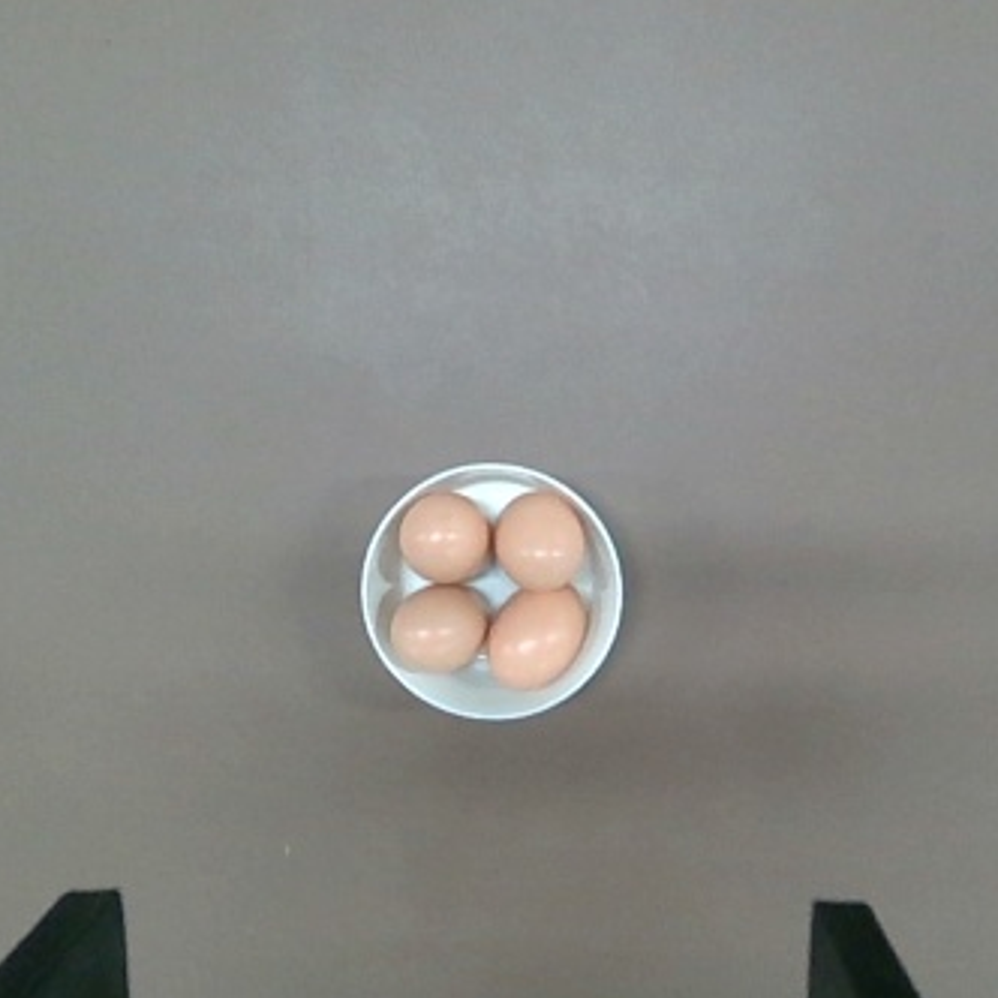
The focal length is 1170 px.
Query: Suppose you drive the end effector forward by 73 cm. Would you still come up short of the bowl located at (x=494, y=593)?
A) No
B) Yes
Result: A)
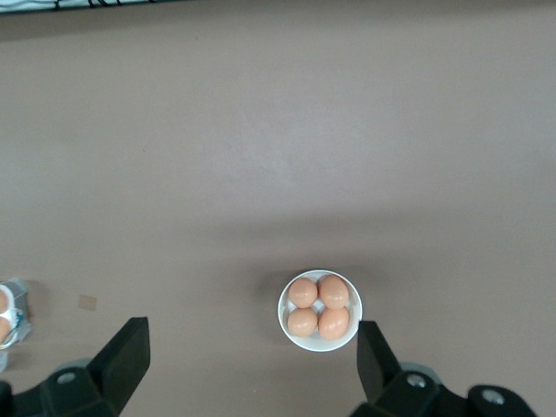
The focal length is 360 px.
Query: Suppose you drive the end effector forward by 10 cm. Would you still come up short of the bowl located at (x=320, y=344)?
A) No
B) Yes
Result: B)
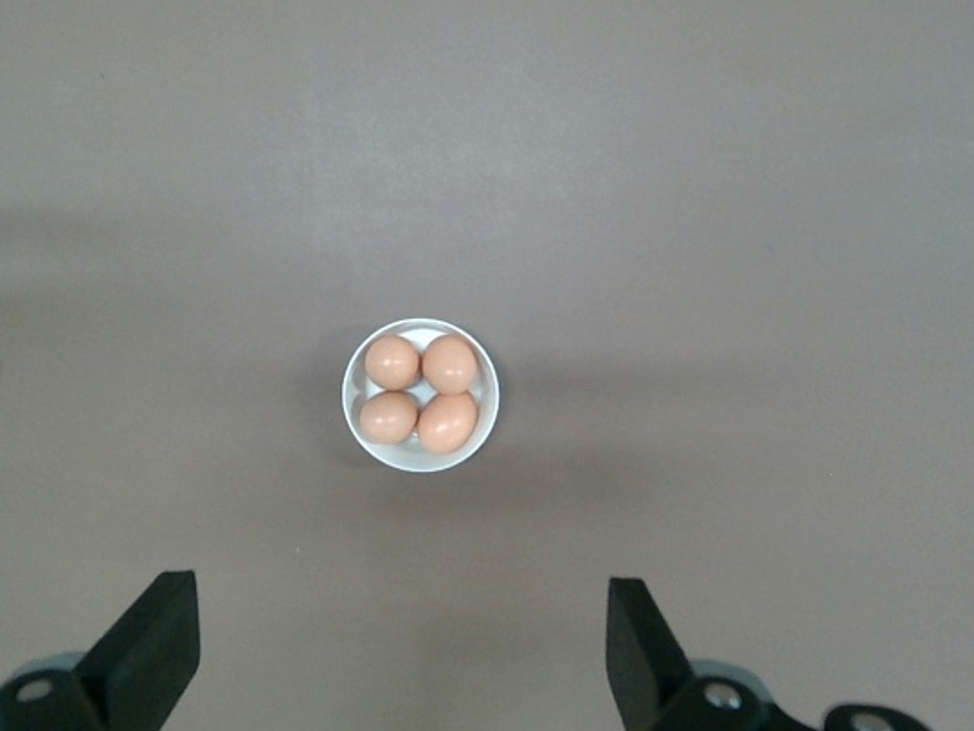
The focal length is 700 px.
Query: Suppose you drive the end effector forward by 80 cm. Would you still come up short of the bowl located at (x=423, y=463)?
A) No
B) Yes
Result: A)
